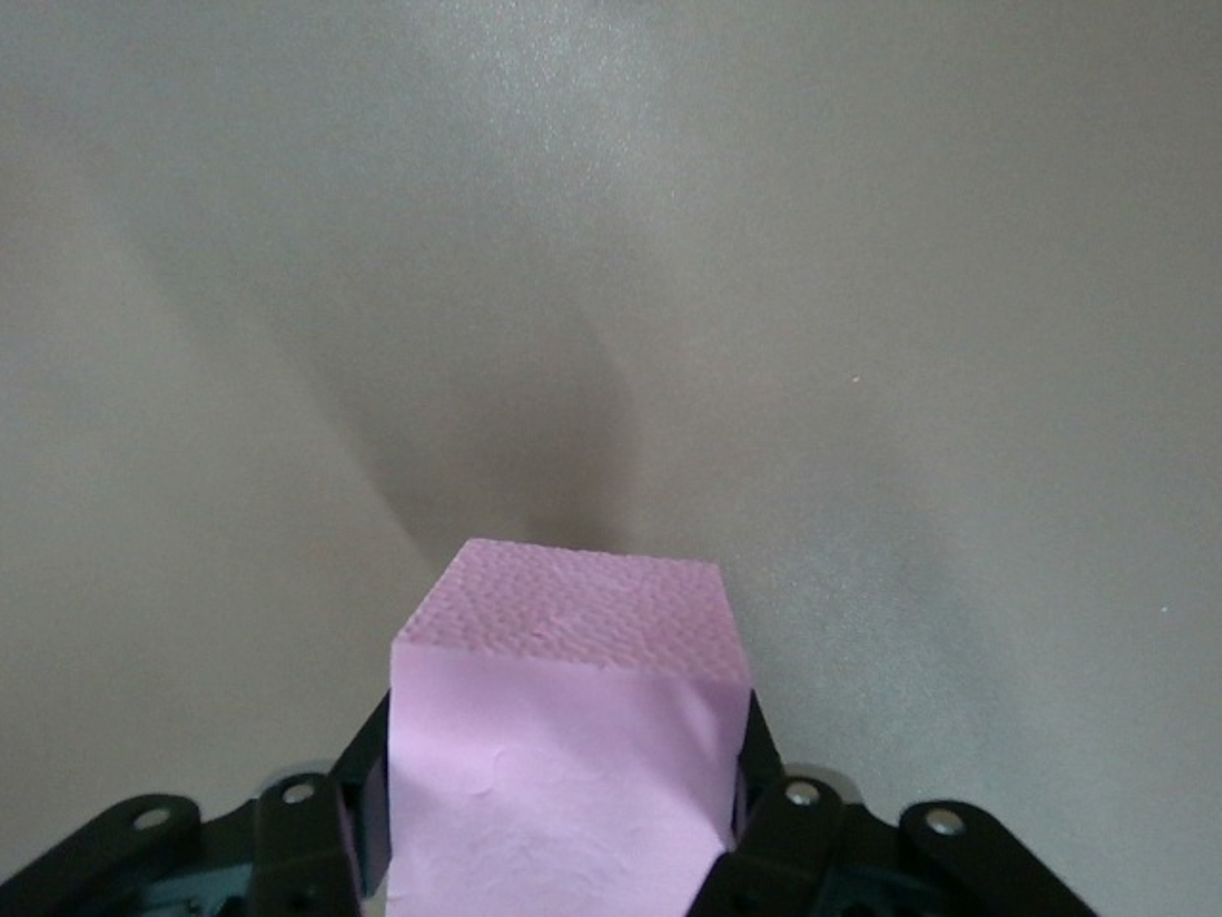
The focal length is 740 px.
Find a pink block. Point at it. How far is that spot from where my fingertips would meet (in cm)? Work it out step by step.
Where the fingertips would meet: at (570, 746), depth: about 16.4 cm
Pink block: at (569, 686), depth: about 12.4 cm
Forward = object depth - fingertip depth = 12.4 - 16.4 = -4.0 cm
Right of the fingertips: about 0.2 cm
Down from the fingertips: about -2.5 cm
Distance = sqrt(forward^2 + right^2 + down^2) = sqrt((-4.0)^2 + 0.2^2 + (-2.5)^2) = 4.7 cm
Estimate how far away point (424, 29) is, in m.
0.206
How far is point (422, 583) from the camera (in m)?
0.246
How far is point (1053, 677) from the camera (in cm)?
24.6
